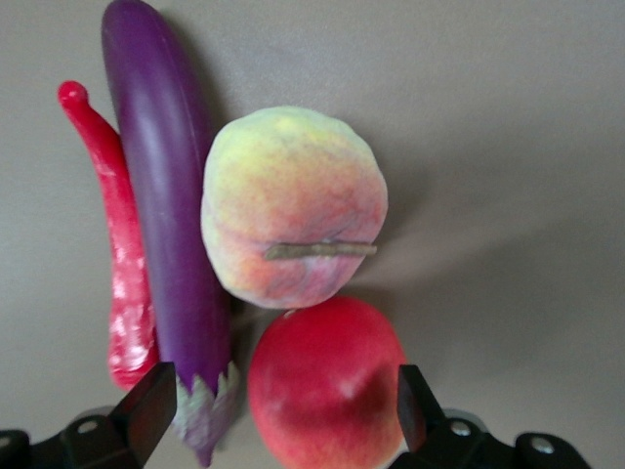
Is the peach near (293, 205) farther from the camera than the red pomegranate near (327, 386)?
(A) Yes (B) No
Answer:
B
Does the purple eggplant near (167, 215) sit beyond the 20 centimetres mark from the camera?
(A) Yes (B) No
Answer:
B
